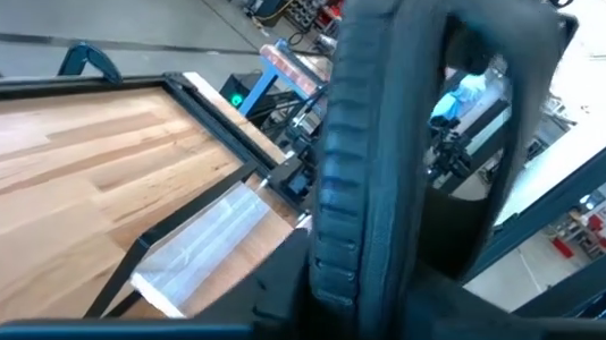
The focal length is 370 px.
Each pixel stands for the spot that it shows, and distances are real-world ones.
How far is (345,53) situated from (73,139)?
22.70 inches

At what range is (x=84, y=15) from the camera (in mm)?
2739

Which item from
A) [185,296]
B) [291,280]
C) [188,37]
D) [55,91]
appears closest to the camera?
[291,280]

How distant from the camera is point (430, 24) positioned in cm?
7.2

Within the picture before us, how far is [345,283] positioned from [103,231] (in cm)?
46.3

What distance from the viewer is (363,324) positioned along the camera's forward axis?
0.240 ft

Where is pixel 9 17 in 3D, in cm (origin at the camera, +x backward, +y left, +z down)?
(-216.1, 170.7, -88.7)

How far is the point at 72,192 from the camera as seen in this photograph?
1.536ft

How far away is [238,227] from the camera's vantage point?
1.244 feet

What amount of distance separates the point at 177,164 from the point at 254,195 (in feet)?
0.892

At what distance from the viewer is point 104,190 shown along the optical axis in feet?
1.658

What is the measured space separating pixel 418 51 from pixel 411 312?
48 mm

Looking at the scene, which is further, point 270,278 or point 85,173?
point 85,173

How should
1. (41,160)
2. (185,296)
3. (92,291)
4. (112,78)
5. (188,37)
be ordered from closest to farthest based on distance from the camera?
(185,296), (92,291), (41,160), (112,78), (188,37)

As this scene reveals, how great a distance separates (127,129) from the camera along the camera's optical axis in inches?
25.02

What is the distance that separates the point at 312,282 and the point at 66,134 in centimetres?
58.1

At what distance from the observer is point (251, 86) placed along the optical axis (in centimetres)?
242.5

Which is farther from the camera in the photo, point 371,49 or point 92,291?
point 92,291

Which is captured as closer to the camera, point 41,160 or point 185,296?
point 185,296

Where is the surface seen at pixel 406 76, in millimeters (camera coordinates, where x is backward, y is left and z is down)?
(-71, -20, -18)

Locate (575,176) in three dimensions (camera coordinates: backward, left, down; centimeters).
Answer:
(-58.3, -44.0, 1.0)

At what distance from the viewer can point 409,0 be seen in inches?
2.87

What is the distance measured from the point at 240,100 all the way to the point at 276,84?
0.431m
